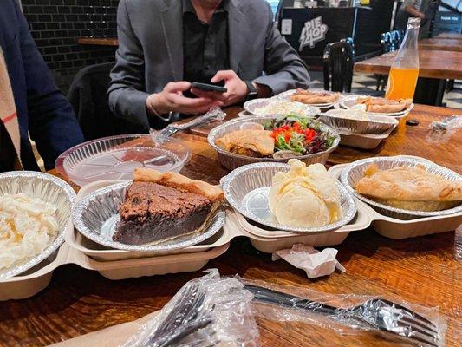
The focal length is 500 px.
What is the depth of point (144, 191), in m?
0.491
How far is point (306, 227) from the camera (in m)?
0.472
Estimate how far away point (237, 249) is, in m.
0.494
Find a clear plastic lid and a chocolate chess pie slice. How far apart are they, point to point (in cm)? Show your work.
Clear plastic lid: at (121, 157), depth ≈ 68.6 cm
Chocolate chess pie slice: at (165, 207), depth ≈ 46.7 cm
Gap across the image ≈ 10.3 cm
Depth gap = 68.6 − 46.7 = 21.9 cm
Straight-line distance = √(gap across the image² + depth gap²) = √(10.3² + 21.9²) = 24.2 cm
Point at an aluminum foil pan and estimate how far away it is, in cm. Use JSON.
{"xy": [107, 218], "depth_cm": 51.0}
